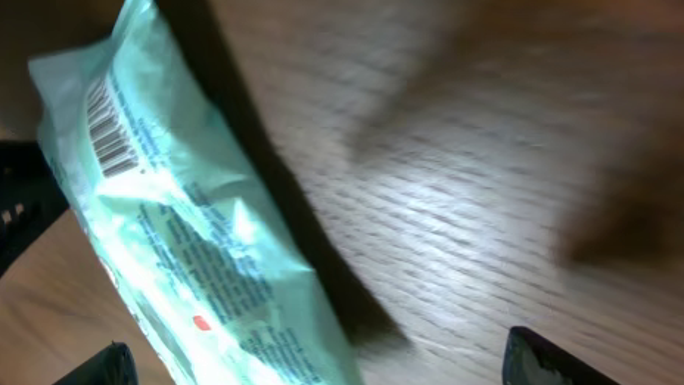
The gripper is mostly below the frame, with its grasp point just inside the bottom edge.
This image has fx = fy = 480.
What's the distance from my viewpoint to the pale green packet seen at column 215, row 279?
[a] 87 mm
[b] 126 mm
[b]
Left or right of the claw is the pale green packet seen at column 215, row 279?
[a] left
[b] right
[a]
